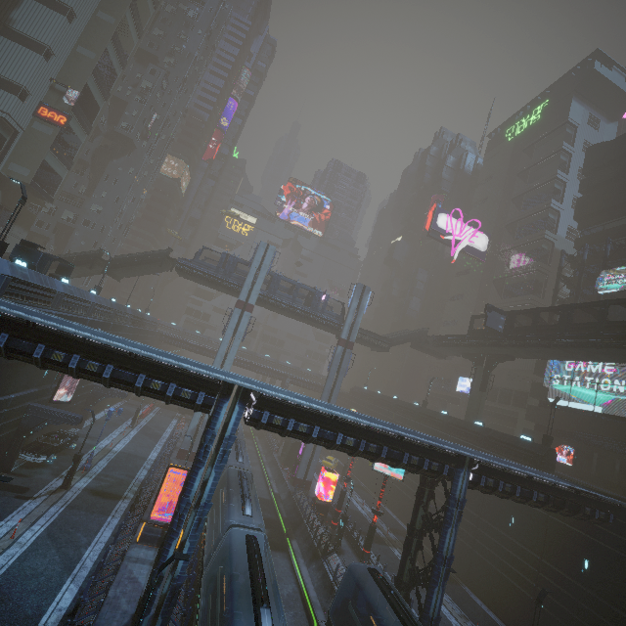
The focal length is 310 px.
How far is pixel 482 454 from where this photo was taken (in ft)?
70.0

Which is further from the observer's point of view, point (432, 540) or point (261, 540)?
point (432, 540)

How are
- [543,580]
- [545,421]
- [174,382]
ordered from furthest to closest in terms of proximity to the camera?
1. [545,421]
2. [543,580]
3. [174,382]

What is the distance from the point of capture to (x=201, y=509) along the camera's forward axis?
1396 cm

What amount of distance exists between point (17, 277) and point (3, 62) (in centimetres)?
3685

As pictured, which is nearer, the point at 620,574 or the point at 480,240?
the point at 620,574

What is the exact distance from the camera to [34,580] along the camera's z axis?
15.2m

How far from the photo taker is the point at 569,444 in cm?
3438

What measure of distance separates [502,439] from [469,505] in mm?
7292

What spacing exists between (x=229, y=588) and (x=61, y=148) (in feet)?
172

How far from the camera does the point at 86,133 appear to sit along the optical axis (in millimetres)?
44875

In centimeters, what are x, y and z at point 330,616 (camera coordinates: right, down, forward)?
(89, 1577, 1625)

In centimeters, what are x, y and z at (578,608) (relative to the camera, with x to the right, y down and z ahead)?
(1771, 1973, 2088)

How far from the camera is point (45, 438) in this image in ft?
86.4

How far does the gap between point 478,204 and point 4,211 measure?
283ft

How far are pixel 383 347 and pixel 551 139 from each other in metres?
54.6

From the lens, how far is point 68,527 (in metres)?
19.3

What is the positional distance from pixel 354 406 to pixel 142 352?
5310 centimetres

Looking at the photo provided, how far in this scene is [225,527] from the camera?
704 inches

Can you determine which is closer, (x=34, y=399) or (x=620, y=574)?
(x=620, y=574)

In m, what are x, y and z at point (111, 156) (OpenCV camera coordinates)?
(-36.92, -28.70, 57.22)

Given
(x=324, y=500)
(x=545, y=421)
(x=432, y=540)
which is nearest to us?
(x=432, y=540)

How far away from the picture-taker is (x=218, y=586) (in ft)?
45.0
